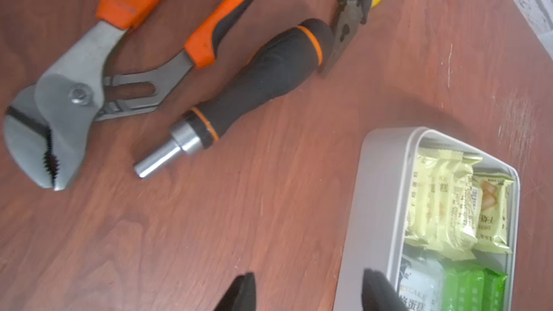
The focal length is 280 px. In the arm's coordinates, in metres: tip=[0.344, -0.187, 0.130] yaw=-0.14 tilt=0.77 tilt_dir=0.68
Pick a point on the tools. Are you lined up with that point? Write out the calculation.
Tools: at (258, 82)
Going straight down, the gripper lands at: (219, 210)
Gap right in the picture: about 0.015 m
Gap up in the picture: about 0.079 m
Picture right, in the arm's axes = (cos(yaw), sin(yaw)) = (cos(-0.14), sin(-0.14)) = (0.990, -0.140)
Picture up, in the arm's axes = (-sin(yaw), cos(yaw)) = (0.140, 0.990)
Move = gap right * picture right + gap up * picture up = 0.015 * (0.990, -0.140) + 0.079 * (0.140, 0.990) = (0.026, 0.076) m
Target = tip + move = (0.344, -0.187) + (0.026, 0.076) = (0.370, -0.111) m
Distance to move = sqrt(0.026^2 + 0.076^2) = 0.080 m
Lined up (within 0.02 m)? 0.080 >= 0.02, so no
